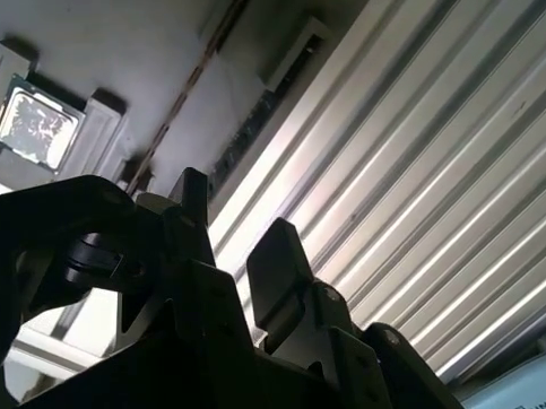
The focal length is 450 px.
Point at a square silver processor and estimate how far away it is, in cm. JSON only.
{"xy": [35, 125], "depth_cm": 21.7}
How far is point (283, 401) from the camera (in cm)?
7.8
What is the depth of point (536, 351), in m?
0.318
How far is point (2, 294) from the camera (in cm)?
7.3
